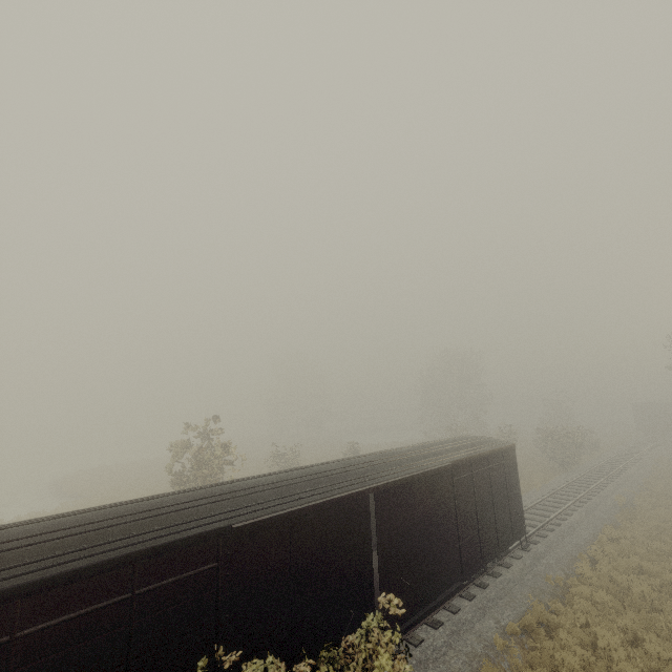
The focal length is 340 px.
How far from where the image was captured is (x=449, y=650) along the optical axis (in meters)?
9.56

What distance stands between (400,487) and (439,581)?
3.24 m

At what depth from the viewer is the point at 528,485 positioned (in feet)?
85.1

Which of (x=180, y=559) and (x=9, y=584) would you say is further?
(x=180, y=559)

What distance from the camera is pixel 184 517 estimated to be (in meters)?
6.32

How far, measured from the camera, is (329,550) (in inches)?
296

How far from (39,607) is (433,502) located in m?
9.19

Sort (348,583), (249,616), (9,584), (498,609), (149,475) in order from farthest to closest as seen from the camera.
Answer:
1. (149,475)
2. (498,609)
3. (348,583)
4. (249,616)
5. (9,584)

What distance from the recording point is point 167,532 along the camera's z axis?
5723 mm

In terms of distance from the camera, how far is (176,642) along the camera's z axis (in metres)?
5.38

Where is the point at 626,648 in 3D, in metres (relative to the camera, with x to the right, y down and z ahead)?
(8.57, 9.22, 9.92)

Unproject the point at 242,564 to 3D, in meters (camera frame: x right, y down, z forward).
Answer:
(-1.75, 4.25, 6.25)

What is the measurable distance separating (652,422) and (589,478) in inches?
1163

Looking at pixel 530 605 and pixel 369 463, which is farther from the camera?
pixel 530 605

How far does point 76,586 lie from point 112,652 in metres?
1.15

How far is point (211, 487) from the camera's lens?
26.5ft

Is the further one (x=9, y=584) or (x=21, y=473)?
(x=21, y=473)

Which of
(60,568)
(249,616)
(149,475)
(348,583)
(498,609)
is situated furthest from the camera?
(149,475)

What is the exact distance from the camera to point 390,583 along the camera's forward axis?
856 centimetres

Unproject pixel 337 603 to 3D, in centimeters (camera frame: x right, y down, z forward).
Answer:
(3, 592, 744)
